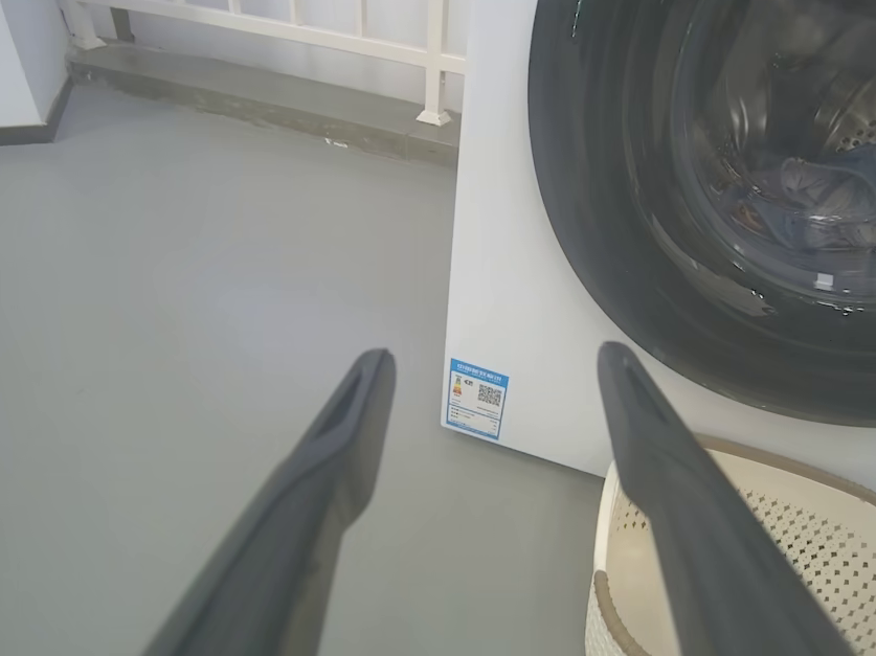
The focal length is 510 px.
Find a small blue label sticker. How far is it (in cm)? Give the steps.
Location: (477, 397)
Opposite edges: (448, 395), (504, 404)
Size in pixels = √((504 - 448)² + (404 - 395)²) = 57 px
True size ≈ 6.6 cm
Distance = focal length · true size / size in pixels = 510 · 6.6 / 57 = 59.1 cm
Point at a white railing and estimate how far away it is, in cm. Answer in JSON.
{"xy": [263, 26], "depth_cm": 123.3}
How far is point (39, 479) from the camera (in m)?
0.514
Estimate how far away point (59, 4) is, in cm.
125.2
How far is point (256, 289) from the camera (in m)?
0.816
